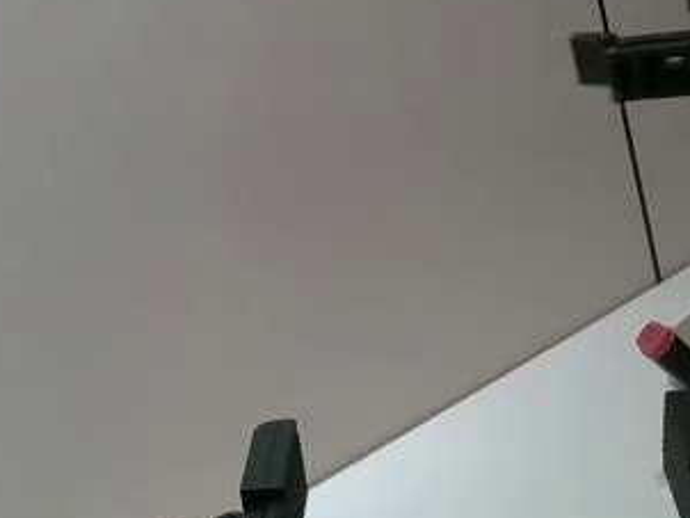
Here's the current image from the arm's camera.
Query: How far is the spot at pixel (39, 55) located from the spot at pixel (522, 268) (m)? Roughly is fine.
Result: It comes to 0.32 m.
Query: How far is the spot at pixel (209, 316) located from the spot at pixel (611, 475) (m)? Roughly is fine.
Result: It comes to 0.24 m.
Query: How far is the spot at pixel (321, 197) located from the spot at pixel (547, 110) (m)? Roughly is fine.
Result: It comes to 0.16 m.
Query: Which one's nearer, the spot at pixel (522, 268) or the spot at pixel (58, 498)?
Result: Looks like the spot at pixel (58, 498).
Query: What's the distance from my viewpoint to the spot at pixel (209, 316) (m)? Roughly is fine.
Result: 0.51 m from the camera.
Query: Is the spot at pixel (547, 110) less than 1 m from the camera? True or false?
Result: True.
